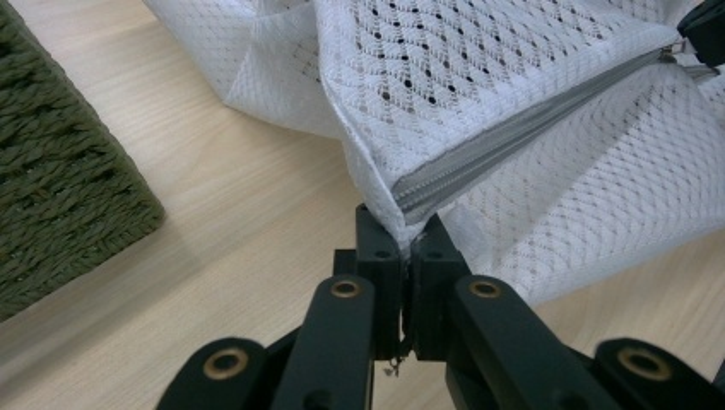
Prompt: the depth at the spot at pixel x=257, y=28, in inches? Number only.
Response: 7.7

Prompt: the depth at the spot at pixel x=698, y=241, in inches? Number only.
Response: 7.7

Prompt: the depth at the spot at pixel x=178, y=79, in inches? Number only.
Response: 10.2

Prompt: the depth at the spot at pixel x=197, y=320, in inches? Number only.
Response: 6.4

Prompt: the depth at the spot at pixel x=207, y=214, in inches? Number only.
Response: 7.6

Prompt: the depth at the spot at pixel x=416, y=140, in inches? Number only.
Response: 4.3

